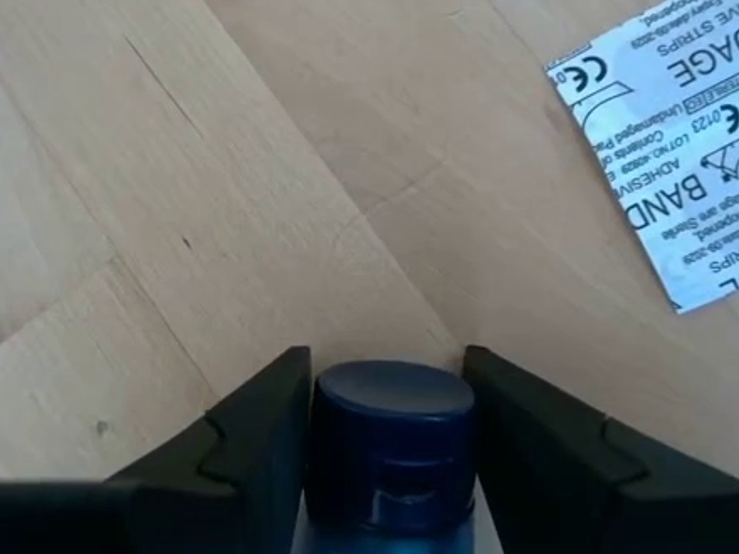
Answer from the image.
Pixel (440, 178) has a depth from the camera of 0.112 m.
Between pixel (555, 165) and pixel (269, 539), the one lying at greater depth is pixel (555, 165).
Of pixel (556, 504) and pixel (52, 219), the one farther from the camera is pixel (52, 219).
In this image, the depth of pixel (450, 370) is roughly 0.111 m.
